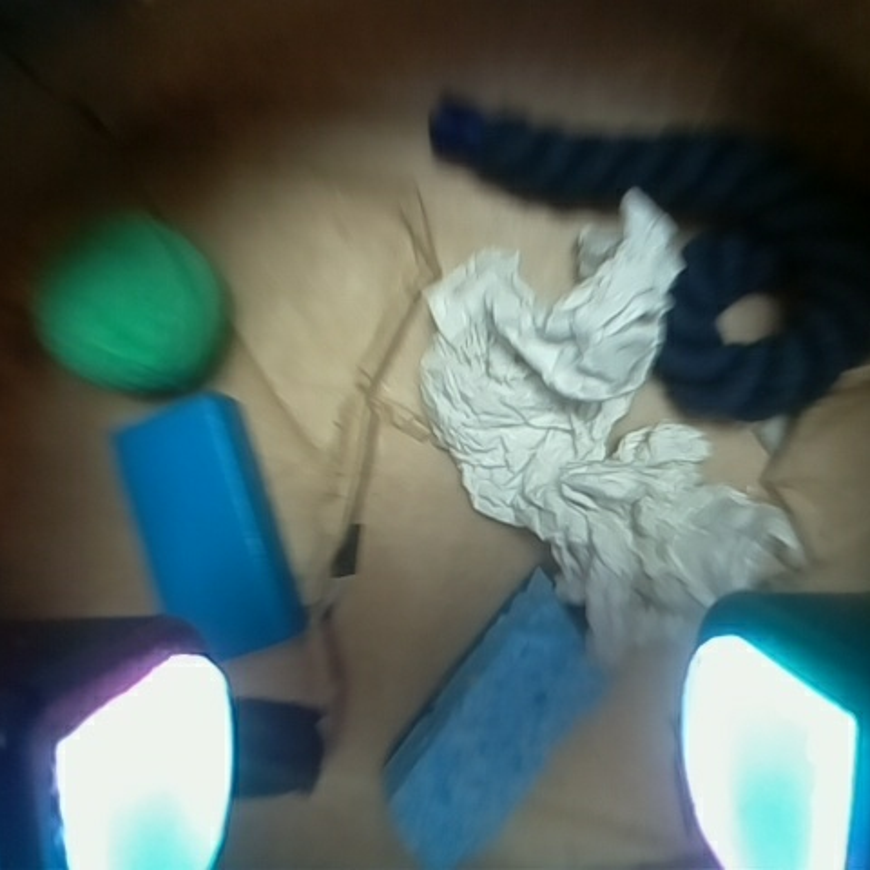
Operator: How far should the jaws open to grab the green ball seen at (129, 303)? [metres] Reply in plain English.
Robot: The green ball seen at (129, 303) is roughly 0.040 m across.
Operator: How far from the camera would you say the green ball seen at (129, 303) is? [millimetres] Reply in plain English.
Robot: The camera sees the green ball seen at (129, 303) at a depth of 125 mm.
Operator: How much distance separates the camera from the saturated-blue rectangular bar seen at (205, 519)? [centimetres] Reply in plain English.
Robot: The distance from the camera to the saturated-blue rectangular bar seen at (205, 519) is 14.0 cm.
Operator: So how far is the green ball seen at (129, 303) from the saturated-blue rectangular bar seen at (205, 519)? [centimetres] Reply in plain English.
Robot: Straight-line distance, the green ball seen at (129, 303) to the saturated-blue rectangular bar seen at (205, 519): 5.1 cm.
